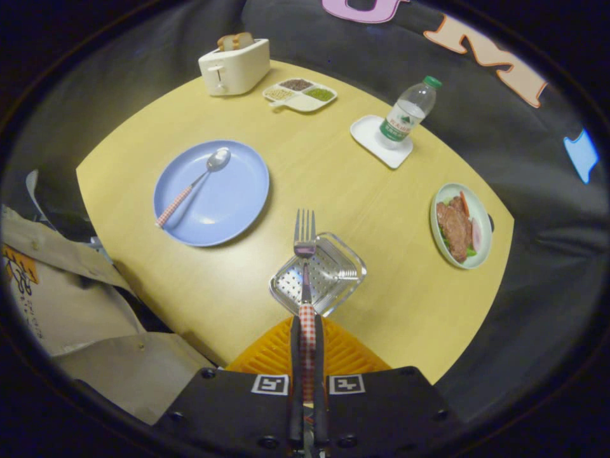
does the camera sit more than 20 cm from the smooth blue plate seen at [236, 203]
Yes.
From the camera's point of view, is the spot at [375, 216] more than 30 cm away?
Yes.
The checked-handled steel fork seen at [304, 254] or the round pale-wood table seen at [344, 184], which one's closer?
Should be the checked-handled steel fork.
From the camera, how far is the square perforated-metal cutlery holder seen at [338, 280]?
About 31 cm.
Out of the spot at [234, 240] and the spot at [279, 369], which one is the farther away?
The spot at [234, 240].
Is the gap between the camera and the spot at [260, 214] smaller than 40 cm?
Yes.
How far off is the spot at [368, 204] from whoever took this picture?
Looks like 36 cm.
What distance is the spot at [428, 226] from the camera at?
37 cm from the camera.
